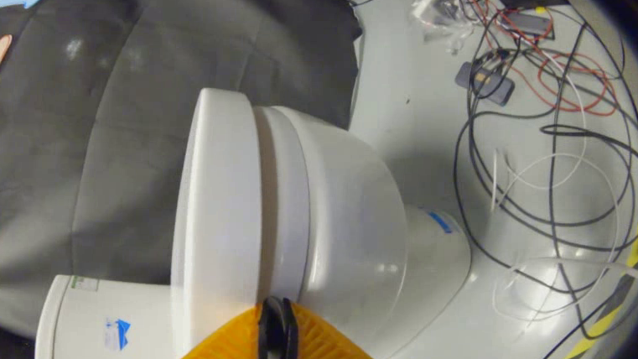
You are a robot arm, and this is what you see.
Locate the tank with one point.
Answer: (102, 340)
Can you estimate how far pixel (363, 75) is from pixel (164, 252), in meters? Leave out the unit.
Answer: 0.794
